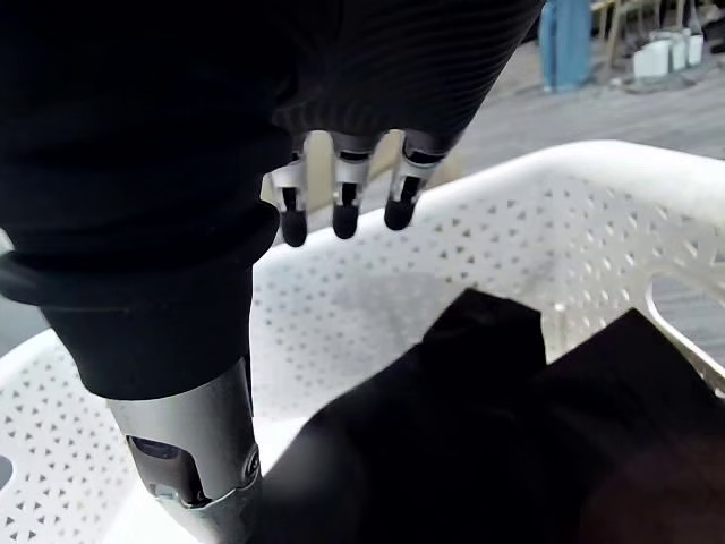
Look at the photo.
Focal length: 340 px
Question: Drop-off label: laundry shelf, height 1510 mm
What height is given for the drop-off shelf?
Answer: 1510 mm

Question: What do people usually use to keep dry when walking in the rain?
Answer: An umbrella or raincoat

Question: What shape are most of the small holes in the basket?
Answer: Most of the small holes are triangular.

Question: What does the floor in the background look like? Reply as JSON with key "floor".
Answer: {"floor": "grey"}

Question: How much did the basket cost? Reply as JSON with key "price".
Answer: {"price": "can't tell from the photo"}

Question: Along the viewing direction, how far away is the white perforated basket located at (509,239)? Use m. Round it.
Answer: Estimated at 0.20 m.

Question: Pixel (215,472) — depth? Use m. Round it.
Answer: Roughly 0.07 m from the viewpoint.

